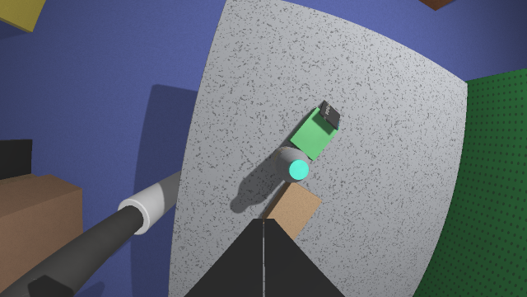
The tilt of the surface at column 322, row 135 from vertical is 90 degrees.
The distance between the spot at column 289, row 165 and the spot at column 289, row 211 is 6 inches.
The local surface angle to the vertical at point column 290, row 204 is 90 degrees.
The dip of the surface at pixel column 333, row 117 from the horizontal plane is 51 degrees.
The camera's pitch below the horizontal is 85 degrees.
